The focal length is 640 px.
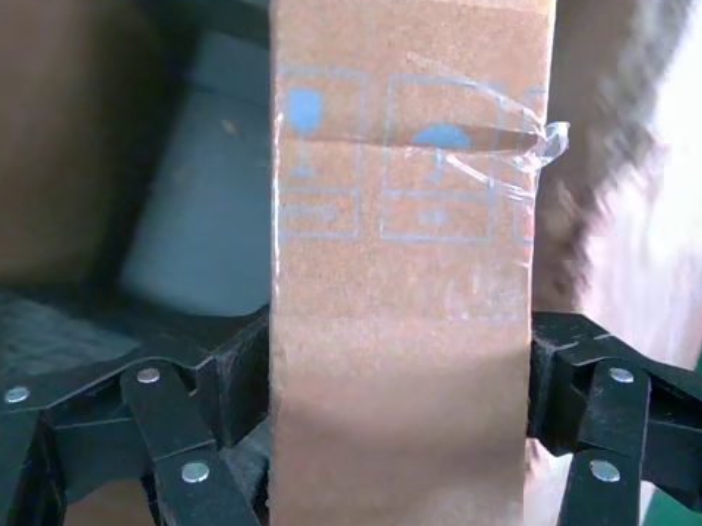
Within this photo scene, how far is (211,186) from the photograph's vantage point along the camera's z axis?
0.44 m

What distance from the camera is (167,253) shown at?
17.36 inches

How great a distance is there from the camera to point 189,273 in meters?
0.44

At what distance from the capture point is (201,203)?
1.442ft

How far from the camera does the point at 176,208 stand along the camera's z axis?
440 millimetres
